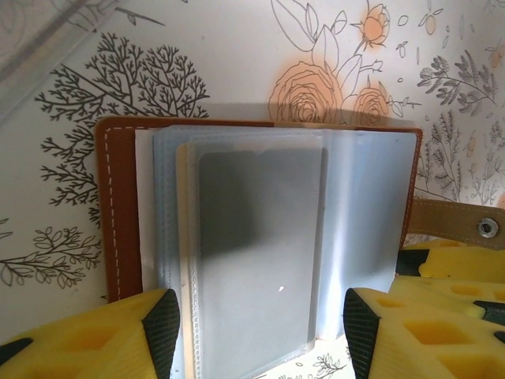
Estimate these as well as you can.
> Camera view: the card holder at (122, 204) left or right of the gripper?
Left for the card holder at (122, 204).
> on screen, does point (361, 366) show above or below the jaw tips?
Point (361, 366) appears below the jaw tips in the picture.
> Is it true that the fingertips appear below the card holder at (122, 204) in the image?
Yes.
